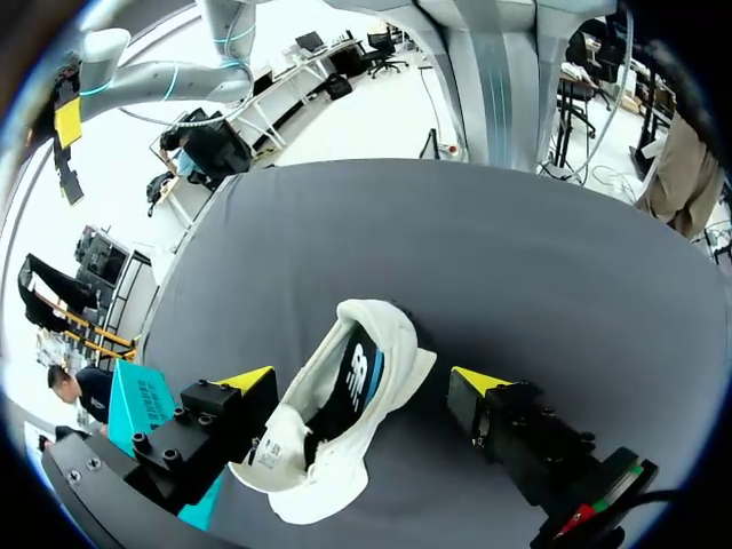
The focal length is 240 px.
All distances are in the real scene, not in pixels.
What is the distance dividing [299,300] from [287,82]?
4.06 meters

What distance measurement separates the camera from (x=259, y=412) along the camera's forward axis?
0.08 metres

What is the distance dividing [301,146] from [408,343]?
272.4cm

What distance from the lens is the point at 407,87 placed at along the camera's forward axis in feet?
7.29

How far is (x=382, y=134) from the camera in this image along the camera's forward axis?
185.7 cm

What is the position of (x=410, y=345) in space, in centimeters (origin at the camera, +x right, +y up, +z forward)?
(3.7, -5.4, 19.0)

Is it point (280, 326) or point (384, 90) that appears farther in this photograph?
point (384, 90)

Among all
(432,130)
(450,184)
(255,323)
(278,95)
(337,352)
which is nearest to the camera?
(337,352)

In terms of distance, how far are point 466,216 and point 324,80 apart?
3.77 m

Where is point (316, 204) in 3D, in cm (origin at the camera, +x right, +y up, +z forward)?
(-9.1, 14.4, 43.6)

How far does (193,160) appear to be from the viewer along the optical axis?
1.48m

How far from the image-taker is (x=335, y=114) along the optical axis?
2446mm

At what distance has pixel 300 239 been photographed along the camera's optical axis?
40.8 cm

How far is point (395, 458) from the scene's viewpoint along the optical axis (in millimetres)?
208

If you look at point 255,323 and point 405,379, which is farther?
point 255,323

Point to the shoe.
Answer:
(344, 400)

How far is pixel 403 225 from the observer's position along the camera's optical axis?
33.8 centimetres

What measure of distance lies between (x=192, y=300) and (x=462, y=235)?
0.59 metres
